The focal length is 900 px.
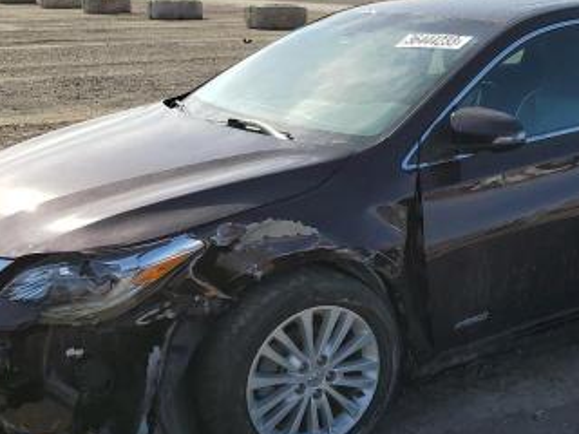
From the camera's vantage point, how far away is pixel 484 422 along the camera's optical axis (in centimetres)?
386

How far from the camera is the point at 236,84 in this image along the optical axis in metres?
4.77

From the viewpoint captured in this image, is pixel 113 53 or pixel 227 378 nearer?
pixel 227 378

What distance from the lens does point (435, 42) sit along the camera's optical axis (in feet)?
13.6

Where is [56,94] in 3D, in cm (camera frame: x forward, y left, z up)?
(1381, 341, 180)

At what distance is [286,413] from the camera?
343 centimetres

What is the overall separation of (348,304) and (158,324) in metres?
0.74

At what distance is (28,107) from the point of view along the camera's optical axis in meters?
12.7

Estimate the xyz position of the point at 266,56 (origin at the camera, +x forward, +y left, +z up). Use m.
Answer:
(4.96, 0.12, 0.87)

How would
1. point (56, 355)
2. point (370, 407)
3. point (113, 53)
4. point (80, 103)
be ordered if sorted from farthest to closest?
point (113, 53)
point (80, 103)
point (370, 407)
point (56, 355)

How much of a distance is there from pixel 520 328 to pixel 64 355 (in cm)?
203

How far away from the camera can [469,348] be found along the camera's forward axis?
386cm

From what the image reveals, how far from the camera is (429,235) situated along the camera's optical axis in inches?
143

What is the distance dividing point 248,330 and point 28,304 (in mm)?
739

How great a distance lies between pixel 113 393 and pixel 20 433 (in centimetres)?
36

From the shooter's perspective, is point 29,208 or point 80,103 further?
point 80,103

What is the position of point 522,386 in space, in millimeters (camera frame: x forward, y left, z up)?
(4190, -1115, -813)

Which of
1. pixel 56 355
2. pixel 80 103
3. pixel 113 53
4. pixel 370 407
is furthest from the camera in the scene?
pixel 113 53

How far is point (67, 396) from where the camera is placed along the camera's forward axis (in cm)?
307

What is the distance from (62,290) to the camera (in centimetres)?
307

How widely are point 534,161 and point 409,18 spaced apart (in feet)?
3.49

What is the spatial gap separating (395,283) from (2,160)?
6.08 ft

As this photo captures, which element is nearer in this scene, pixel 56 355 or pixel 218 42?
pixel 56 355
